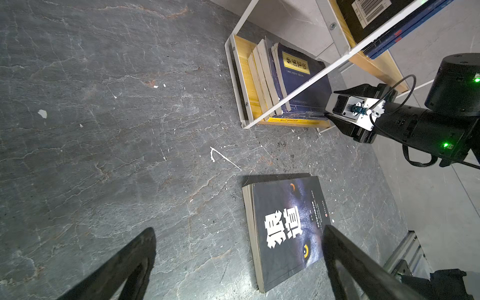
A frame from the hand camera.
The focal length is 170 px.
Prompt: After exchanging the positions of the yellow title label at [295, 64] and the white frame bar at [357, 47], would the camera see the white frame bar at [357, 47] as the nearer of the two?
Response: No.

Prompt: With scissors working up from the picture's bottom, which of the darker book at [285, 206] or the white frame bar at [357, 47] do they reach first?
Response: The darker book.

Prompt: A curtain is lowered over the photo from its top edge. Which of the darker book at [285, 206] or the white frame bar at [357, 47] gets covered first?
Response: The white frame bar.

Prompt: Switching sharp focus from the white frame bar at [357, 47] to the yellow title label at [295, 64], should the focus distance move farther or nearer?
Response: Farther.

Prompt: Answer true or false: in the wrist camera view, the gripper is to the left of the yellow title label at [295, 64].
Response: True.

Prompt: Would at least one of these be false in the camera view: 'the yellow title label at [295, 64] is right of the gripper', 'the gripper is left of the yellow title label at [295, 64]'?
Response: No.

